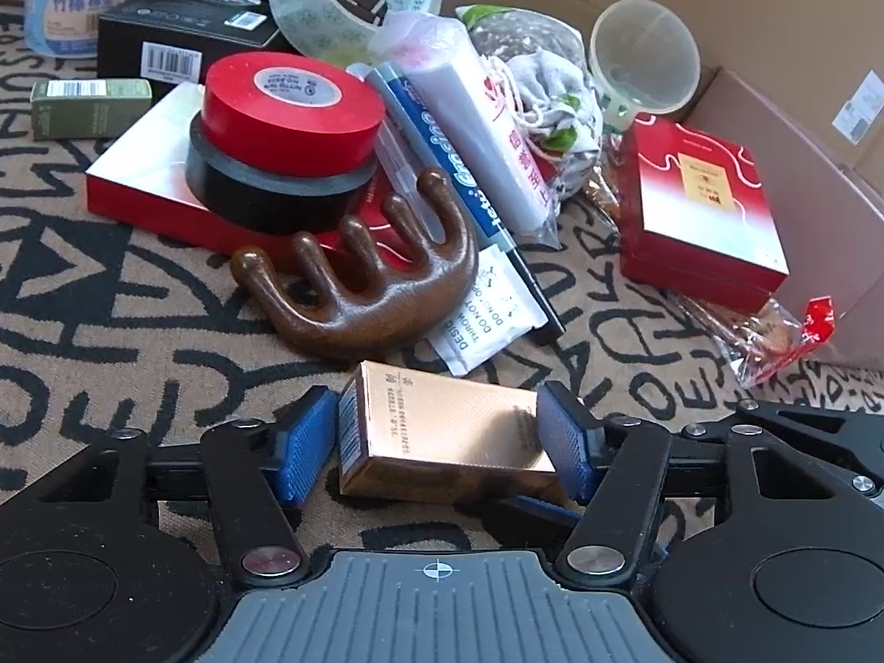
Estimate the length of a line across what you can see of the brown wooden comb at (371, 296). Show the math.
True size ≈ 5.0 cm
Edges: (340, 223), (394, 348)
Apparent size = sqrt((394 - 340)^2 + (348 - 223)^2) = 136 px
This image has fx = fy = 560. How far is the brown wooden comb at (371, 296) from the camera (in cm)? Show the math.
Depth = focal length * true size / apparent size = 560 * 5.0 / 136 = 20.6 cm
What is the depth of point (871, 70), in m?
0.47
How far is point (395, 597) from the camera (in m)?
0.06
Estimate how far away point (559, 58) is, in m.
0.27
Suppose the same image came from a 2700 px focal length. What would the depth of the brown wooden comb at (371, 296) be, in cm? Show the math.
Depth = focal length * true size / apparent size = 2700 * 5.0 / 136 = 99.3 cm
